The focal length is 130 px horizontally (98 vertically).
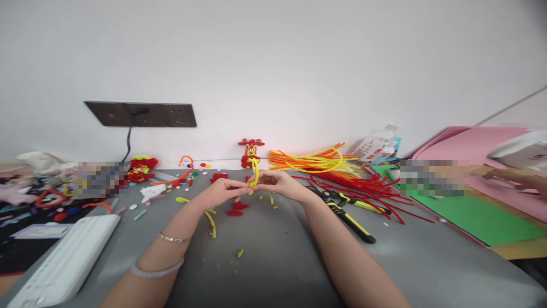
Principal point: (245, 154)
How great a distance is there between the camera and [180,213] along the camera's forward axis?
240 millimetres

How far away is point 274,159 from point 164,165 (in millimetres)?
403

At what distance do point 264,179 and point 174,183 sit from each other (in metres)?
0.263

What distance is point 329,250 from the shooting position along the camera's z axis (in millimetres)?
224

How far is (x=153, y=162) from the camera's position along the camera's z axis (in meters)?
0.447

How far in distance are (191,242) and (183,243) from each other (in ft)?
0.171

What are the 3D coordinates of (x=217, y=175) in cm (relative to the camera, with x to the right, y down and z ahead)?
(-8.4, 8.6, 40.5)

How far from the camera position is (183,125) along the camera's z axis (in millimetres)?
391

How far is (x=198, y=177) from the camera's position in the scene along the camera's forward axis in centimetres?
42.3

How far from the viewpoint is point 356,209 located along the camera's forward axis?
1.103 ft

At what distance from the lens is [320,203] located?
0.835 ft

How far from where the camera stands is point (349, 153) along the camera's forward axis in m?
0.530

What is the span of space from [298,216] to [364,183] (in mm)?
269

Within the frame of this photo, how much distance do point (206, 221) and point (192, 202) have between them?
0.293 feet

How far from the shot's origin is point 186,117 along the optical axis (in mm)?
369

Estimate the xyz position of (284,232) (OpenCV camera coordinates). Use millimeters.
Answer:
(85, 220, 285)

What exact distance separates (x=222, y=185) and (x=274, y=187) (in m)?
0.113

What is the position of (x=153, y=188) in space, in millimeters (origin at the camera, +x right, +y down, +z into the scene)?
(-240, 119, 351)
